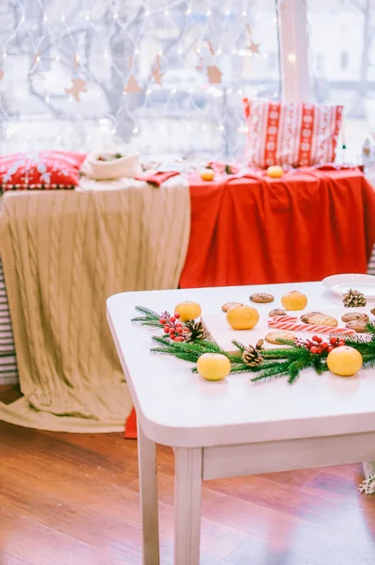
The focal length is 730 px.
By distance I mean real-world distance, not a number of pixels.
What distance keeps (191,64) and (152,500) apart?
2.20 metres

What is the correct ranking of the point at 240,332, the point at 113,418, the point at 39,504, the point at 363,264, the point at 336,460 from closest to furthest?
the point at 336,460 → the point at 240,332 → the point at 39,504 → the point at 113,418 → the point at 363,264

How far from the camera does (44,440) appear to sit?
2.38 meters

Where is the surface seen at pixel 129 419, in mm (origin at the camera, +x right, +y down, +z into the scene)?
(-193, 457, 2426)

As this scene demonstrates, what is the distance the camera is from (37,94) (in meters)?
3.14

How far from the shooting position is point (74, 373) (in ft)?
8.77

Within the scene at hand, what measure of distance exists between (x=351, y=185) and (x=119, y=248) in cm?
96

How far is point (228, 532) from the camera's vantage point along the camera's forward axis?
1863 mm

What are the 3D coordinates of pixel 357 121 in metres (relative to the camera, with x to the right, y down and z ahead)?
(0.80, -0.75, 3.40)

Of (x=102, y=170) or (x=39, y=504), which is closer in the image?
(x=39, y=504)

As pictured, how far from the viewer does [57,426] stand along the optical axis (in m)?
2.45

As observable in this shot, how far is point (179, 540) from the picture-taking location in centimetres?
115

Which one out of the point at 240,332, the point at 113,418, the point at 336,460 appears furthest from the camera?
the point at 113,418

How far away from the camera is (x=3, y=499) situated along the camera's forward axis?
6.65 ft

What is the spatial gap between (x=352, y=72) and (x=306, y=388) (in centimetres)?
251

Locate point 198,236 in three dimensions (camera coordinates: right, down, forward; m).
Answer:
(0.04, -0.17, 2.77)

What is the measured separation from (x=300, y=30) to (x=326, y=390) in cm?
244

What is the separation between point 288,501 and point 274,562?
0.91 ft

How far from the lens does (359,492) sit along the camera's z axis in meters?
2.04

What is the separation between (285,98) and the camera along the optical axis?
3328 mm

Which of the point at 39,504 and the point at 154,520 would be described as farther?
the point at 39,504

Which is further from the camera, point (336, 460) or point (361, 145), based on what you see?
point (361, 145)

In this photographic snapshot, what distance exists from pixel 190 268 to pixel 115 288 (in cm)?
30
